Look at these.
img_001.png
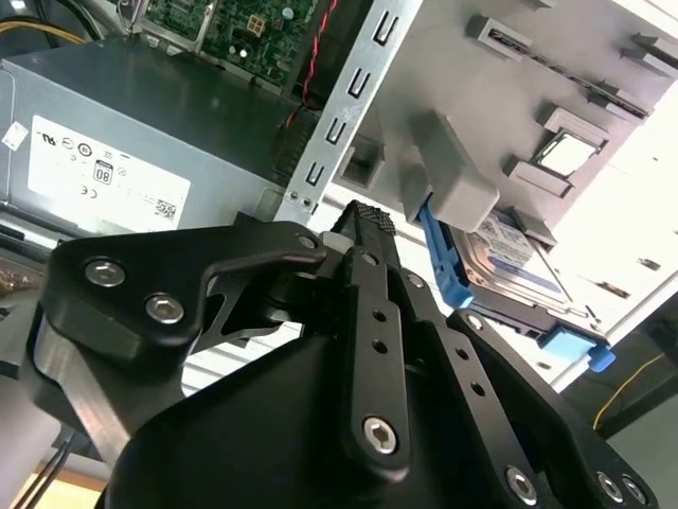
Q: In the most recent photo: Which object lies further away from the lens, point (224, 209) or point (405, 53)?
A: point (405, 53)
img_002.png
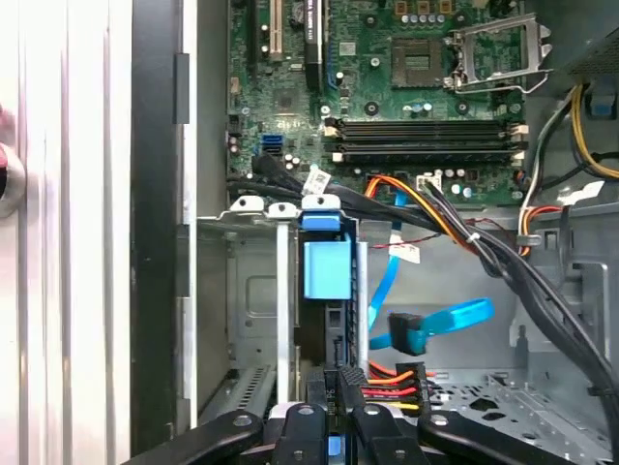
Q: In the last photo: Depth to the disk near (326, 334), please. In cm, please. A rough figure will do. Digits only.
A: 18
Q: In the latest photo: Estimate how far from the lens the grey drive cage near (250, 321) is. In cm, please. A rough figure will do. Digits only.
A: 33
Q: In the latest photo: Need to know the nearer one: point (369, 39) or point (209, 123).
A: point (209, 123)
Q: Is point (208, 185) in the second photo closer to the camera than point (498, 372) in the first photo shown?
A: no
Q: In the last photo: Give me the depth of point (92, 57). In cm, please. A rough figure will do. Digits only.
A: 35
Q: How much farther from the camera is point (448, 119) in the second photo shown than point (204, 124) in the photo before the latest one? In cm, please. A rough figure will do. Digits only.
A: 9
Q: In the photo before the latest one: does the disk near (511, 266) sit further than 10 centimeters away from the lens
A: yes
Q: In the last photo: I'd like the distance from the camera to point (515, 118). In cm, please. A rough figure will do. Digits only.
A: 31
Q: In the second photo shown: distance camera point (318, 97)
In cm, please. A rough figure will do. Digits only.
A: 32
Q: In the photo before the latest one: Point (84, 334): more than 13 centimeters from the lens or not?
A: no
